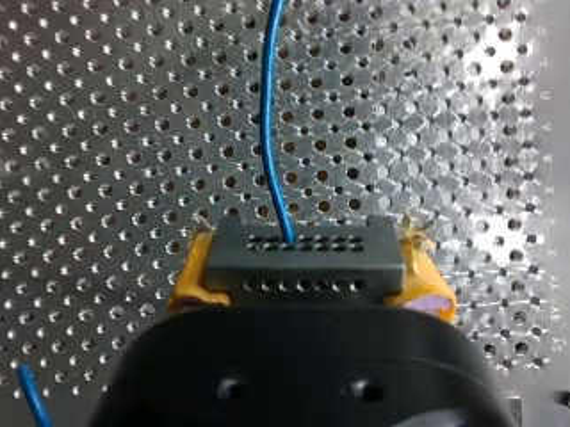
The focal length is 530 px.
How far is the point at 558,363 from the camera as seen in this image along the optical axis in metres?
0.337

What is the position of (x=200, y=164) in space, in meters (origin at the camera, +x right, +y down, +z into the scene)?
(-0.055, -0.032, 0.348)

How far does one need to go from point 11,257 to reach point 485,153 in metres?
0.315

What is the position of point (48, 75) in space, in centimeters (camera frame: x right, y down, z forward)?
(-15.2, -8.9, 35.2)

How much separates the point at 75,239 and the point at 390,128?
0.712 ft

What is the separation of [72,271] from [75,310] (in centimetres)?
2.6

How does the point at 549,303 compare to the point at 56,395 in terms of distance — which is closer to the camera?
the point at 549,303

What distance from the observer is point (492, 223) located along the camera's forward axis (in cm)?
33.8

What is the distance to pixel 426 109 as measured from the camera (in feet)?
1.109

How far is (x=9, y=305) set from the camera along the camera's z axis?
36.1cm

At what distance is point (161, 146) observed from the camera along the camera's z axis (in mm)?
349

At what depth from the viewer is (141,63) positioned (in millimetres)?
348

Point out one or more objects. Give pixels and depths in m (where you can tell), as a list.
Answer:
- blue cable (269,114)
- perforated table (105,134): 0.351 m
- dark connector (301,251)

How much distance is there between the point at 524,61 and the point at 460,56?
40 mm

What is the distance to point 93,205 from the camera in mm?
356

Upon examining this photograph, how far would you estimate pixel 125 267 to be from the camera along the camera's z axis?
1.163 ft
